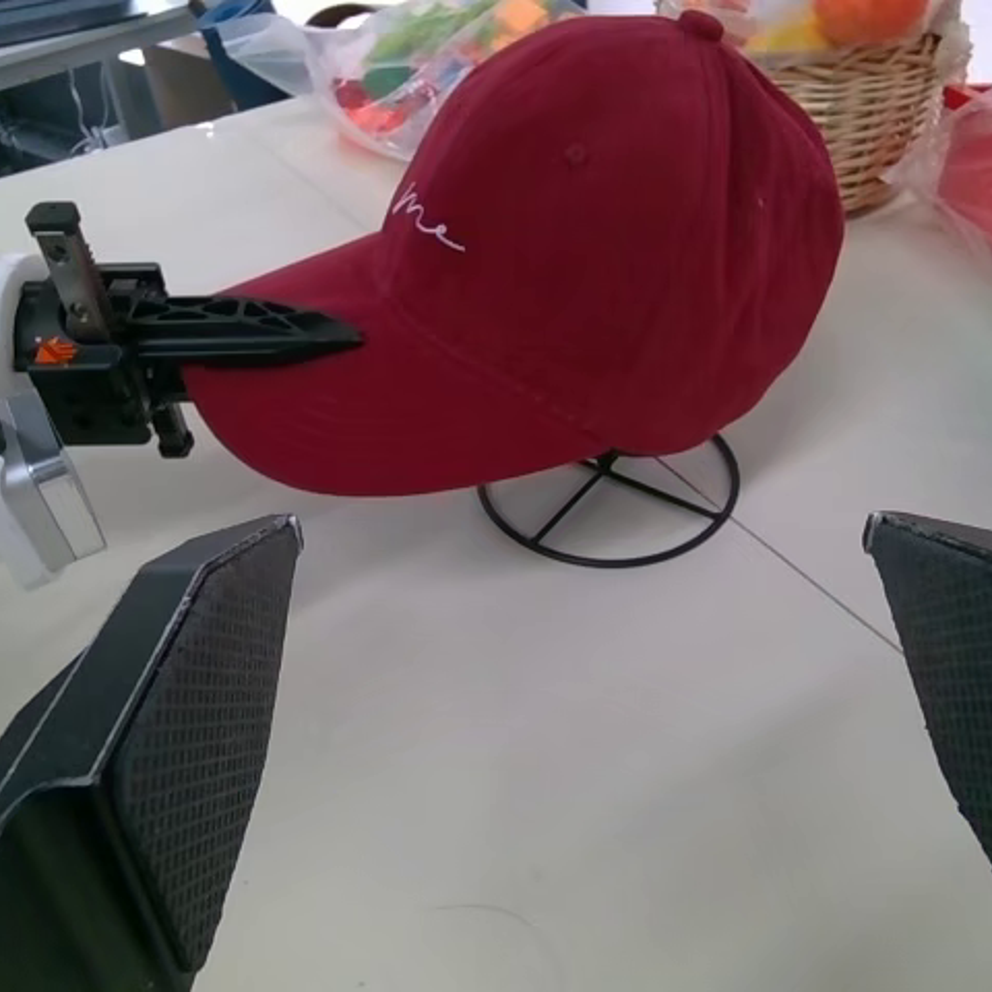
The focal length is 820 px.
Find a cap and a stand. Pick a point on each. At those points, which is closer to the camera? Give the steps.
Cap: pixel (590, 277), depth ≈ 28.1 cm
Stand: pixel (627, 563), depth ≈ 34.9 cm
Comparison: 28.1 < 34.9
Closer to the camera: cap
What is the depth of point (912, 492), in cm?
37.1
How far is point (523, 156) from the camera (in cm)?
27.3
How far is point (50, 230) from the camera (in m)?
0.236
